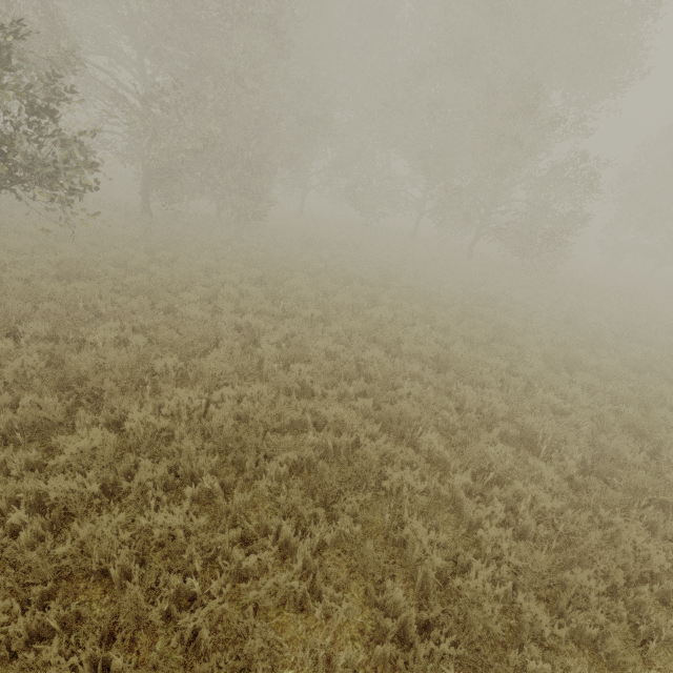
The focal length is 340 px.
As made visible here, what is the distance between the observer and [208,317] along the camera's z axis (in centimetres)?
839

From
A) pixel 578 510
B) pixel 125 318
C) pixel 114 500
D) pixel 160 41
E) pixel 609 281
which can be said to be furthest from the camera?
pixel 609 281

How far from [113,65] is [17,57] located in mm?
15857

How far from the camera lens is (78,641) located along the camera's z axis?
2.92 m

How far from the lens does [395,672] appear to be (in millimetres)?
2783

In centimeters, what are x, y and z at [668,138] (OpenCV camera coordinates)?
(2231, -1333, 2262)

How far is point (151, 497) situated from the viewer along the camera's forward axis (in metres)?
4.12

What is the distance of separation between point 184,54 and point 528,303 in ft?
55.6

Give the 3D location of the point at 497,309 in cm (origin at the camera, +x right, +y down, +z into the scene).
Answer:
(603, -100, 1258)

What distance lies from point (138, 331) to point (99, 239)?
8.13m

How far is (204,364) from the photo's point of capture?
5.84m

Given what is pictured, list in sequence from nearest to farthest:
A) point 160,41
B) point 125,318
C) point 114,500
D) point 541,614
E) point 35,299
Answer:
point 541,614 → point 114,500 → point 125,318 → point 35,299 → point 160,41

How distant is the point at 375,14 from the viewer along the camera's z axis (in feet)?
64.8

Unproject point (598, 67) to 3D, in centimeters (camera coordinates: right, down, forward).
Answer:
(1188, -1217, 1524)

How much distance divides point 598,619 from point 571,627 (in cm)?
36

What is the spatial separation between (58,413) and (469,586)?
17.8 ft

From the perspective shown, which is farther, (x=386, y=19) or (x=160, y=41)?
(x=386, y=19)

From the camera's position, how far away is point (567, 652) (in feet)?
10.3

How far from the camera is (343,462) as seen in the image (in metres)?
5.05

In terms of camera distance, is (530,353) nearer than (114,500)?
No

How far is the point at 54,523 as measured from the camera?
3621 mm

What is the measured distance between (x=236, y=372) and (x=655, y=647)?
20.9ft

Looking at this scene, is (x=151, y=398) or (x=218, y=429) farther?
(x=151, y=398)
